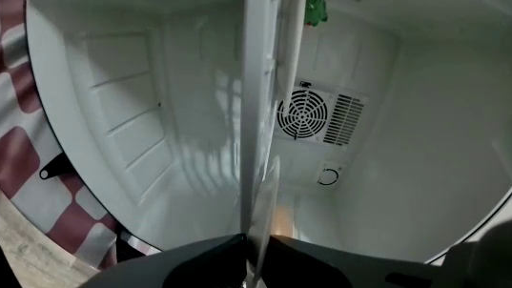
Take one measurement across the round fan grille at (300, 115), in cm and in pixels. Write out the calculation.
Physical size ≈ 8.0 cm
Edge pixels: (285, 131), (320, 96)
Size in pixels = √((320 - 285)² + (131 - 96)²) = 49 px
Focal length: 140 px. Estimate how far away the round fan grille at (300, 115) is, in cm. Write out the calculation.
Distance = focal length · physical size / size in pixels = 140 · 8.0 / 49 = 22.9 cm
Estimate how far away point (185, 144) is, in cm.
29.9
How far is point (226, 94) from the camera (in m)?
0.227
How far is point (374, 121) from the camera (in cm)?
19.8
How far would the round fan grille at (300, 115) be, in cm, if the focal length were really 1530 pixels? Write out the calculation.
Distance = focal length · physical size / size in pixels = 1530 · 8.0 / 49 = 249.8 cm
